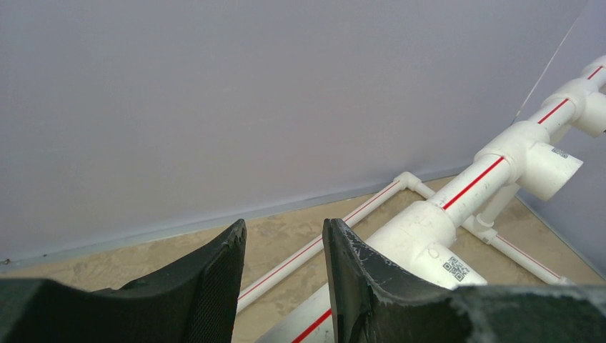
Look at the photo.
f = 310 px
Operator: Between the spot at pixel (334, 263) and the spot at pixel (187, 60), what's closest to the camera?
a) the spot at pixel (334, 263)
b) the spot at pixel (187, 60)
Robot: a
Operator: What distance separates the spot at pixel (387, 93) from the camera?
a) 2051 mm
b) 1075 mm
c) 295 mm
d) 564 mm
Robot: d
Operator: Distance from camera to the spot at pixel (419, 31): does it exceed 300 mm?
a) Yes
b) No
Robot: a
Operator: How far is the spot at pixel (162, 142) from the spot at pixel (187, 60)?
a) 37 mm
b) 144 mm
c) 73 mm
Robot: b
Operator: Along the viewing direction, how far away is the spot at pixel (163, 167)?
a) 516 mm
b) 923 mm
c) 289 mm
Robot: a
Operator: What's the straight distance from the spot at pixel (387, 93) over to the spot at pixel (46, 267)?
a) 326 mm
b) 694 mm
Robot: b
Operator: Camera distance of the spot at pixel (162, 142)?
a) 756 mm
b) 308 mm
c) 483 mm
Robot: c
